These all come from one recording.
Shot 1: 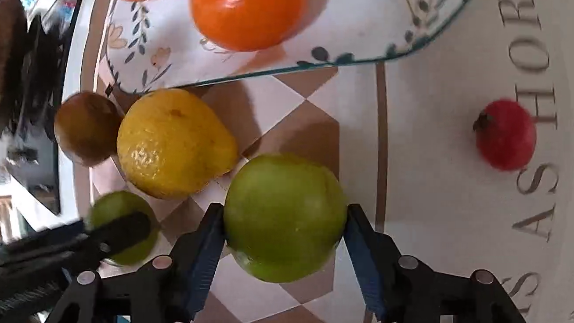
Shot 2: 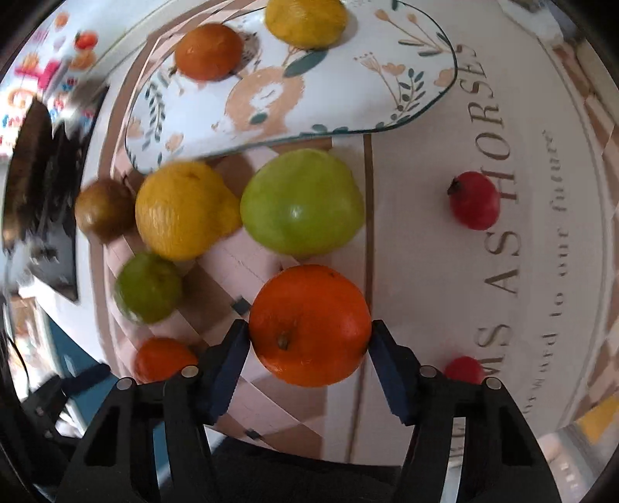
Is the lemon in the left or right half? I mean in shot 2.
Left.
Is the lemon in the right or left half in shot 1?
Left.
